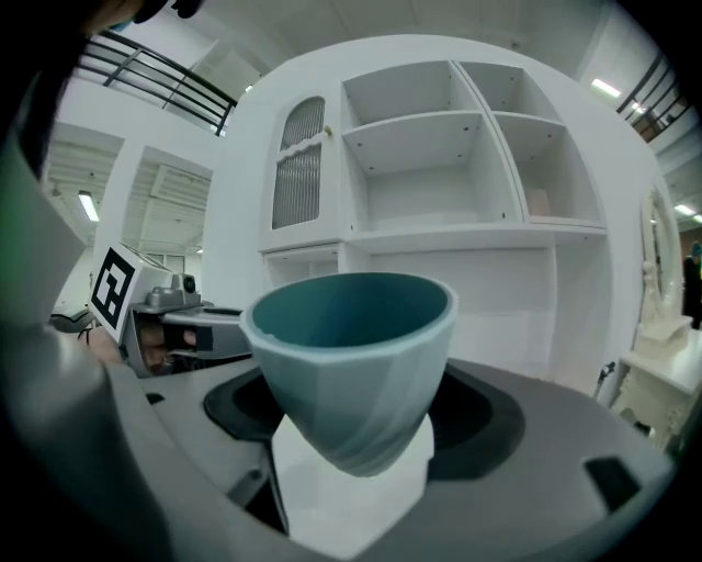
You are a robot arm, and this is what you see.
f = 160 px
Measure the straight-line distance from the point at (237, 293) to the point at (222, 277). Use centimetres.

~26.1 cm

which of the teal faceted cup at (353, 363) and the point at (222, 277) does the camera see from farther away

It would be the point at (222, 277).

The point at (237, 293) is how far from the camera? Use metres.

Approximately 0.953 m.

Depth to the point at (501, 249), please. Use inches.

Its depth is about 17.3 in.

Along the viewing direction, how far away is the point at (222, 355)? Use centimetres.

I'd estimate 10.1 cm.

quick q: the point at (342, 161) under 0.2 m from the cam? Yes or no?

No.

